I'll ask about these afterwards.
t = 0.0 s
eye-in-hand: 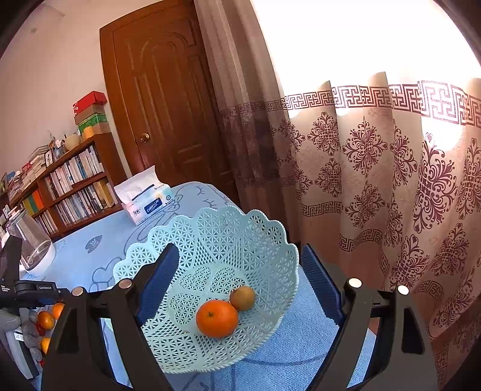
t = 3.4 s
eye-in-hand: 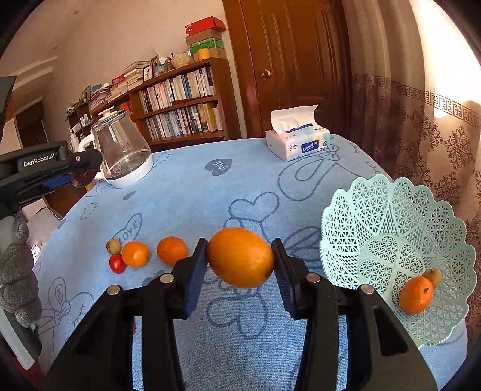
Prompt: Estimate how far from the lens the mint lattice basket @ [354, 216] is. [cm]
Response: 19.4 centimetres or so.

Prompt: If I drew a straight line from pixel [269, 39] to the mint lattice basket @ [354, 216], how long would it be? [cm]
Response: Approximately 128.8 centimetres.

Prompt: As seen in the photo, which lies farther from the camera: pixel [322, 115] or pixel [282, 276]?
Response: Pixel [322, 115], it's more distant.

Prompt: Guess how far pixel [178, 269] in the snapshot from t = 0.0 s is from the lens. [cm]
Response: The depth is 23.6 centimetres.

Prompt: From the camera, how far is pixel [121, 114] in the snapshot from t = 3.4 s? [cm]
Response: Maybe 35.4 centimetres.

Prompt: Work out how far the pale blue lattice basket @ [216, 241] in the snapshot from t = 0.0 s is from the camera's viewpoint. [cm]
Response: It's 25.4 centimetres away.

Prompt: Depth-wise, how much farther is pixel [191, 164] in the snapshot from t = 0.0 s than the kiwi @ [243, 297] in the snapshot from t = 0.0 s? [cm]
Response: It's 117.4 centimetres deeper.

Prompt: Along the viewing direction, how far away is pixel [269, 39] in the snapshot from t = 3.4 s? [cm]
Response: Roughly 89.3 centimetres.

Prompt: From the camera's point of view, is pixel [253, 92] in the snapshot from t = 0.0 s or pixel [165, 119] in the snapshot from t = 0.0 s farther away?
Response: My answer is pixel [165, 119] in the snapshot from t = 0.0 s.

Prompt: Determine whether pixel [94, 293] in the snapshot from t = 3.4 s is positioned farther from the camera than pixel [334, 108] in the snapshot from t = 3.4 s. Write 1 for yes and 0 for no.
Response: 0

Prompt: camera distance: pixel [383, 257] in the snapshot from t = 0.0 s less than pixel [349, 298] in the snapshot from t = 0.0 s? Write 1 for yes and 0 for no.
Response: 0

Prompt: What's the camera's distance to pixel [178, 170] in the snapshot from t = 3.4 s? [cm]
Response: Looks like 42.3 centimetres.

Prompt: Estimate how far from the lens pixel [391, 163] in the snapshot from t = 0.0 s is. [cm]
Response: Close to 33.1 centimetres.

